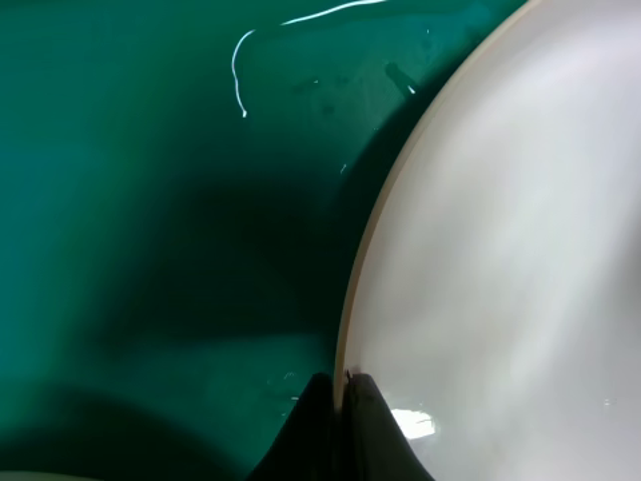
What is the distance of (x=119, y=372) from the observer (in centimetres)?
11.5

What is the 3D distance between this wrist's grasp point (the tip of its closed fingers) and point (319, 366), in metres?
0.022

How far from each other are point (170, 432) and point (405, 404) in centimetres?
6.3

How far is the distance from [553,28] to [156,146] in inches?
3.94

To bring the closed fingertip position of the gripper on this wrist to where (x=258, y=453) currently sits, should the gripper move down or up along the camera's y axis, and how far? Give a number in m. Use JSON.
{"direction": "down", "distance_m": 0.025}

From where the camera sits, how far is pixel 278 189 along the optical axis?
0.109 m

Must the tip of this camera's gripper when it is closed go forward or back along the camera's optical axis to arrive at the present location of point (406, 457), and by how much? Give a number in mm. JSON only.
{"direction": "back", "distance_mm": 35}

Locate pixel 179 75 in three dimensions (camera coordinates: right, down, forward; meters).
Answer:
(-0.033, -0.039, 0.104)

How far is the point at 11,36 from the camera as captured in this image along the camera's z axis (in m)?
0.101

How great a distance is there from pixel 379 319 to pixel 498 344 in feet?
0.113

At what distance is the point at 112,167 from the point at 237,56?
4.0 centimetres

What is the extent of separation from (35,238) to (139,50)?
52mm

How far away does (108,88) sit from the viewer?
10.4cm

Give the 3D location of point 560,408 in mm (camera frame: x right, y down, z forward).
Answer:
(67, 47, 117)

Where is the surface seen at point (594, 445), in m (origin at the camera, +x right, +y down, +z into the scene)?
(0.078, 0.059, 0.119)

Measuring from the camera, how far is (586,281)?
11.4cm

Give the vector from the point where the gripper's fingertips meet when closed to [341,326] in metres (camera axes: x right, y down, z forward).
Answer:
(0.002, -0.011, 0.019)

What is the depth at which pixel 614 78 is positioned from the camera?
10.3 centimetres

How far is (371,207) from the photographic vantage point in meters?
0.110

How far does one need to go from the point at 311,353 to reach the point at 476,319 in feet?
0.144

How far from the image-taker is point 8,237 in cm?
10.9

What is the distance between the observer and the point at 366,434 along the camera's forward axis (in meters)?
0.066
